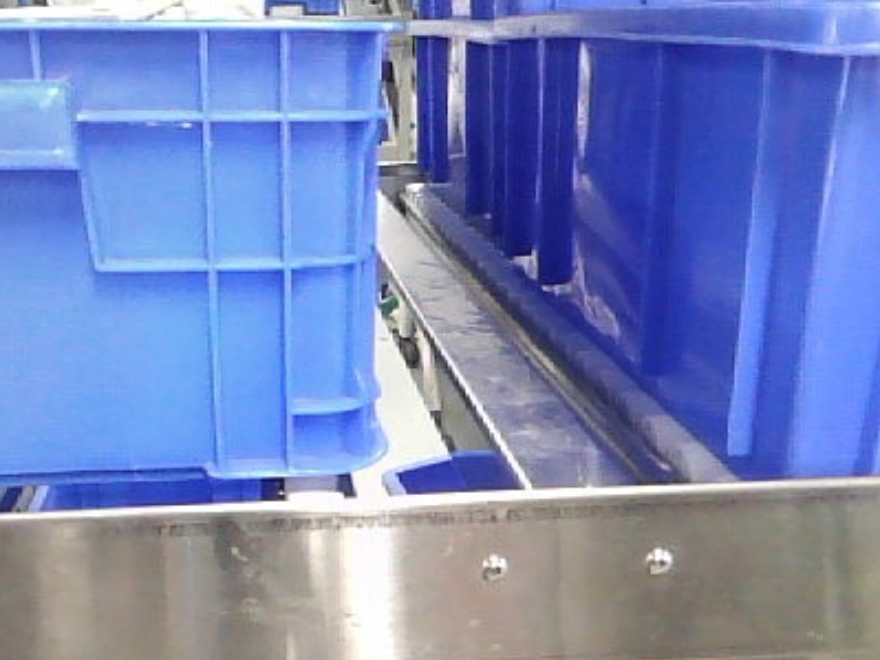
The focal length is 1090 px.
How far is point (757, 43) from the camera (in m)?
0.353
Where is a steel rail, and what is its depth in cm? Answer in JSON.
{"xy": [301, 597], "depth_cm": 36.5}
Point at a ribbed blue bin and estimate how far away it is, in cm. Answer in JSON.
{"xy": [14, 241], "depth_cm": 36.5}
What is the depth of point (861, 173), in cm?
34.5
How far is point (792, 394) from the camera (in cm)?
38.0
